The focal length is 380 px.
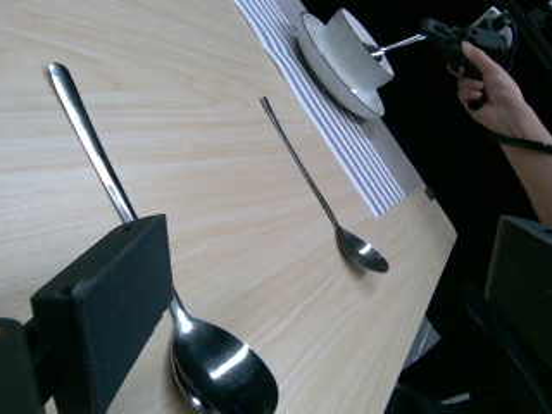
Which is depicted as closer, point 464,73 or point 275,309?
point 275,309

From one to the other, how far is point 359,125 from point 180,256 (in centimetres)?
40.4

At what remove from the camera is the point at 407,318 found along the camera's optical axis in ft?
1.02

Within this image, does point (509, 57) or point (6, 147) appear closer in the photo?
point (6, 147)

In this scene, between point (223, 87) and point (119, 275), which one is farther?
point (223, 87)

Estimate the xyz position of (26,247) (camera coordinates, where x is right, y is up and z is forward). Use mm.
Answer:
(-87, -14, 135)

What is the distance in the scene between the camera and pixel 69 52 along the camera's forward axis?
200 mm

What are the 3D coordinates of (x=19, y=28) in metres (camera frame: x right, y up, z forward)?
(-0.123, 0.086, 0.185)

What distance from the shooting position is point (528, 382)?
45.6 centimetres

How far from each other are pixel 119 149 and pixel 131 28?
4.40 inches

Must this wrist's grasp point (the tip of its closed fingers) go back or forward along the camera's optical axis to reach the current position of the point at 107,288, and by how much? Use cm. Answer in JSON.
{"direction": "back", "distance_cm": 4.9}

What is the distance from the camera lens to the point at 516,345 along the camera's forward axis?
1.608 feet

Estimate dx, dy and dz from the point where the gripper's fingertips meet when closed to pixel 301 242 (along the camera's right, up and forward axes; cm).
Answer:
(0.2, -1.7, 14.6)

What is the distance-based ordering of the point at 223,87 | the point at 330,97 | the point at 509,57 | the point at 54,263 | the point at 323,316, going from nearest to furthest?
1. the point at 54,263
2. the point at 323,316
3. the point at 223,87
4. the point at 330,97
5. the point at 509,57

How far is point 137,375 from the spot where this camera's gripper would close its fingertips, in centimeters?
8.7

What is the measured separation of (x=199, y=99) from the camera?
0.868 feet

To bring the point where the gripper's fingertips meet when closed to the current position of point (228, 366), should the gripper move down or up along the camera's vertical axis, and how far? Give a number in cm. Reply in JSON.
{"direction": "down", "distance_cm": 5.6}

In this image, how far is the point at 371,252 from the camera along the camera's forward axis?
0.977 feet

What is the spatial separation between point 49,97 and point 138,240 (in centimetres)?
13.9

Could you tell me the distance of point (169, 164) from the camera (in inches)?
8.20

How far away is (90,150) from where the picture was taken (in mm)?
174

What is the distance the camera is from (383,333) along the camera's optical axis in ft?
0.89

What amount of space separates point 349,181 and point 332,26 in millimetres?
222

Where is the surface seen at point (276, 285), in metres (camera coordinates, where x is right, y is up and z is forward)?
(0.001, -0.045, 0.216)

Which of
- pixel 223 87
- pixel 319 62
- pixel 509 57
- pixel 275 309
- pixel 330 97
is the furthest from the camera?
pixel 509 57

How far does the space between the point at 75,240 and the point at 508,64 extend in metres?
0.65

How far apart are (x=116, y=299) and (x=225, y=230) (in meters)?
0.14
